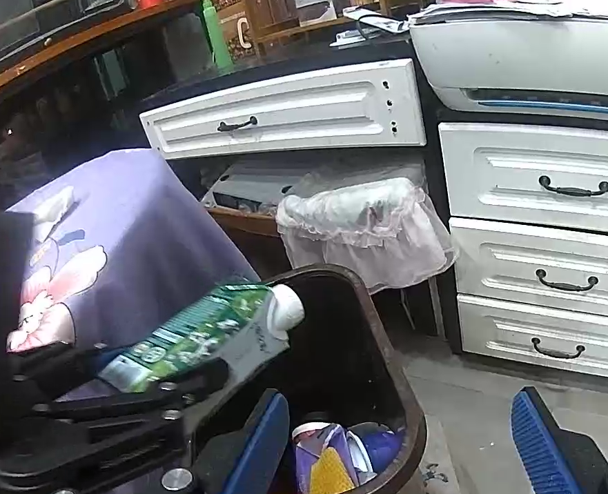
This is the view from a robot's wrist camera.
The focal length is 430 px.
[request] Could you estimate how far the spot at pixel <307, 173> is from the camera? Tell me briefly.
[reply] Somewhere near 100.6 cm.
[request] Need depth of the carton located at <199, 334> from the camera. Answer in a sentence.
[reply] It's 22.5 cm away.
[request] What's the length of the vector from the carton located at <199, 334> to the spot at pixel <458, 13>? Tell me briefly.
[reply] Roughly 50.8 cm.
[request] In terms of distance from the camera, by what margin does the spot at pixel <475, 310> exceed the spot at pixel <383, 127>? Tell me briefly.
[reply] Close to 10.8 cm.
